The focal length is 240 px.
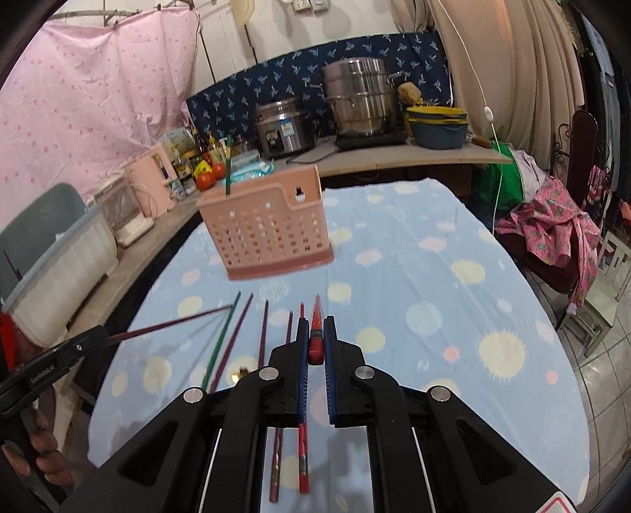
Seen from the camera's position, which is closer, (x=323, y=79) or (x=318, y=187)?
(x=318, y=187)

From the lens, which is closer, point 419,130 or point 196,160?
point 419,130

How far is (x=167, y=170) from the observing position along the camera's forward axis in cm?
71.3

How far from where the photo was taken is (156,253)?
53.6cm

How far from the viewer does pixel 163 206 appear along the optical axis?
29.85 inches

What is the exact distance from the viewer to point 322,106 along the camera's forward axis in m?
1.085

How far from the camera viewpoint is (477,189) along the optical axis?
810 mm

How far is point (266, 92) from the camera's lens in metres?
1.040

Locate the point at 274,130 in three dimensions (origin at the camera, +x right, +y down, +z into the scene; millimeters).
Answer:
(-182, -573, 919)

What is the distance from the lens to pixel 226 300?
0.375m

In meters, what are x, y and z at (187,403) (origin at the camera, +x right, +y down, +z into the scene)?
(-0.037, 0.040, 0.055)

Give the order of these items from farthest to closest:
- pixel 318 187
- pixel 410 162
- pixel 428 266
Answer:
pixel 410 162 > pixel 318 187 > pixel 428 266

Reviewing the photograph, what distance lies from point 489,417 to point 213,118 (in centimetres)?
162.1

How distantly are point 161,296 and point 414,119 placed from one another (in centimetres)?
91.8

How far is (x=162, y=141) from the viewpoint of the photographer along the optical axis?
99.8cm

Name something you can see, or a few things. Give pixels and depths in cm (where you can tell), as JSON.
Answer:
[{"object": "gold spoon", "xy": [239, 371]}, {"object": "green chopstick", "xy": [228, 173]}, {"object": "bright red chopstick", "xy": [315, 319]}, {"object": "rice cooker", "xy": [282, 126], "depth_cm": 91.0}, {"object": "pink basket", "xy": [267, 233], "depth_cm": 35.8}]

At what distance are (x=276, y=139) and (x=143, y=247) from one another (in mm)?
694

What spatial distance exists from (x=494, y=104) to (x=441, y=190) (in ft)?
2.767
